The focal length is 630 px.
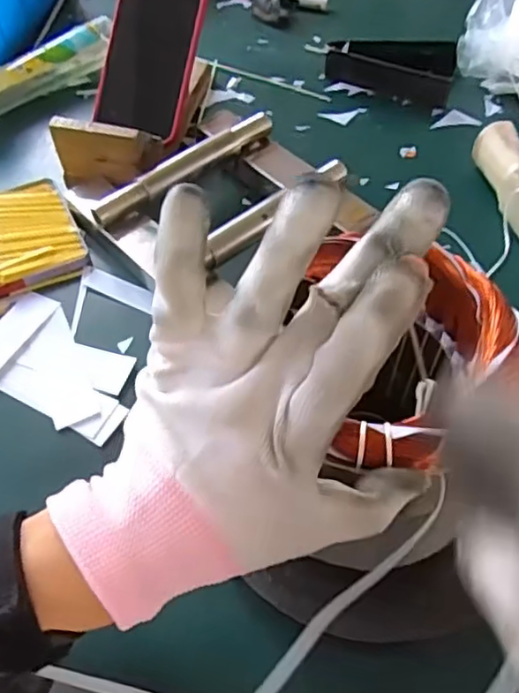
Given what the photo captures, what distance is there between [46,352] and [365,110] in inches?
15.19

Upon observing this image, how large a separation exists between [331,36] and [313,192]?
2.061 feet

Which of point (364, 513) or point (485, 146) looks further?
point (485, 146)

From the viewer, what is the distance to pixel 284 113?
2.089 ft

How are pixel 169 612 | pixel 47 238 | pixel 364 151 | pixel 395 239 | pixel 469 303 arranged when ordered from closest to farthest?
pixel 395 239
pixel 469 303
pixel 169 612
pixel 47 238
pixel 364 151

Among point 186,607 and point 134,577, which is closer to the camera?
point 134,577

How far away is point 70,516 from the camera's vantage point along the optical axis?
228 mm

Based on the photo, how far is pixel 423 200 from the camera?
20.2 cm

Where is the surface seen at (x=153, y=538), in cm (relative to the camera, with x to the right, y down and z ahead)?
(-3.8, 6.9, 21.9)

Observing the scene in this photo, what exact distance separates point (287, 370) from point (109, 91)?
450 mm

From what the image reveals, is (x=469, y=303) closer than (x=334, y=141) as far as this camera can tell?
Yes

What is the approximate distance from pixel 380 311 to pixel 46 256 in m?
0.381

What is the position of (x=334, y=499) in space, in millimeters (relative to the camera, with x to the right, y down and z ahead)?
(29, 59, 242)

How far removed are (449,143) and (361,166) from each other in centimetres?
8.3

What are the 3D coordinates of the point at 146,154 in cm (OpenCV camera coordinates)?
(-9.5, -16.0, 53.7)

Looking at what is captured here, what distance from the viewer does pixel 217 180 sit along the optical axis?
57.8 centimetres

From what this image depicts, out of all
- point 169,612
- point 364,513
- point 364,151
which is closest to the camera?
point 364,513

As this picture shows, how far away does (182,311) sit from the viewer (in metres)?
0.217

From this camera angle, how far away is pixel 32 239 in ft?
1.733

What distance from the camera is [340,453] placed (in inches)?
10.07

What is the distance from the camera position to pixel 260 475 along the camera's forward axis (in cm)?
22.0

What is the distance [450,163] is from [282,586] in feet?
1.328

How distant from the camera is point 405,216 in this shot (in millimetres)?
202
